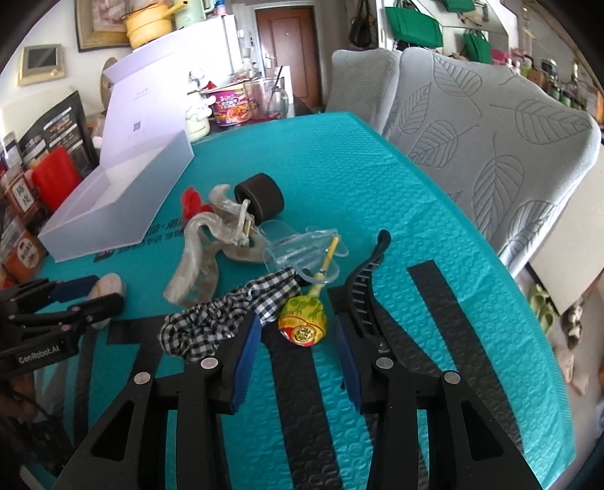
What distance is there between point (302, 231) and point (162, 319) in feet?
0.43

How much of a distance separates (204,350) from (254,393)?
1.45 inches

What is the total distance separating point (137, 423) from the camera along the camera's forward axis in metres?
0.04

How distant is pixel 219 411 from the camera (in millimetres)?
60

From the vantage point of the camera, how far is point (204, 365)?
73mm

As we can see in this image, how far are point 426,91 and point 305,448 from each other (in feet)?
1.78

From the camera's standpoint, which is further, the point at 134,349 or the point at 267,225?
the point at 267,225

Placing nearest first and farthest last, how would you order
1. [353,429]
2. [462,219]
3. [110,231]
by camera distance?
1. [353,429]
2. [462,219]
3. [110,231]

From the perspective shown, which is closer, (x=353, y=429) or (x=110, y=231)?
(x=353, y=429)

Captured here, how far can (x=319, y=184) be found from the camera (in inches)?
9.34

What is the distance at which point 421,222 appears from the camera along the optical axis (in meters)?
0.18

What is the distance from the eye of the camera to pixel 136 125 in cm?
31.2

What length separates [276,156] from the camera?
0.970ft

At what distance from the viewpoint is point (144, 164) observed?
347 mm

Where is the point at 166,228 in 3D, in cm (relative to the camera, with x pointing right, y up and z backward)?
(-14.1, 3.2, -22.4)

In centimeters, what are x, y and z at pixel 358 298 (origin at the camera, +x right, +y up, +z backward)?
(3.6, -2.4, -13.2)

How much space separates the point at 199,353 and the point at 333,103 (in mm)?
975
